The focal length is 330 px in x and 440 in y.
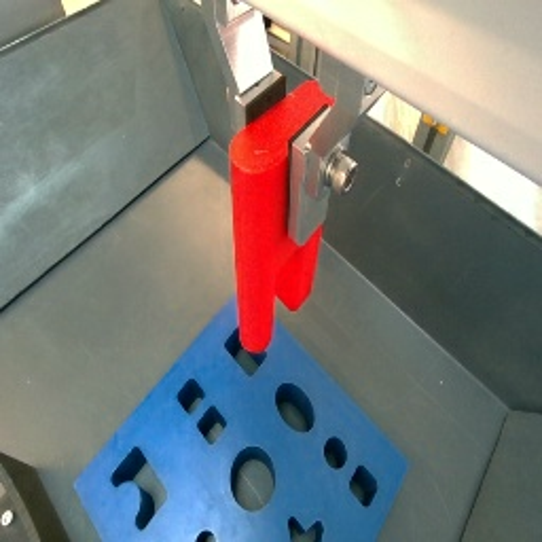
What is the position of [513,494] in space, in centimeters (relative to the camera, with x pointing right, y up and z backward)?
(24.5, -16.6, -32.4)

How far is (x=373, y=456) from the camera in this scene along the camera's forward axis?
32.1 centimetres

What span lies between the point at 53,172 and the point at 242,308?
38.7 cm

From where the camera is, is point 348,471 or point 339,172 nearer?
point 339,172

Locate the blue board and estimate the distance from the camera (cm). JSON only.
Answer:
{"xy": [318, 477], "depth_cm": 31.2}

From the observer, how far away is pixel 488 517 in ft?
1.067

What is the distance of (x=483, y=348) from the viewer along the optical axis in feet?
1.263

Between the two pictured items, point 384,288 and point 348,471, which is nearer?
point 348,471

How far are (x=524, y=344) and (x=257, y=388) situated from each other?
11.28 inches

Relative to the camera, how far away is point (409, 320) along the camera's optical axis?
441mm

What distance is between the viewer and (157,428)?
327 mm

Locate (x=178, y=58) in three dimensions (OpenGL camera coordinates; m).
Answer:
(-0.135, 0.250, -0.514)

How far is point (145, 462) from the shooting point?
0.347 m

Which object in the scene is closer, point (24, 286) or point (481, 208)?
point (481, 208)

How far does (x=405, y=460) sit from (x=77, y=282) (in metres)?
0.436

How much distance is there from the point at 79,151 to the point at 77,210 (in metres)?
0.062

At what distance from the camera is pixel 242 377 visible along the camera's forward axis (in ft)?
1.153

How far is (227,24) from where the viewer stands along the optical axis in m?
0.115
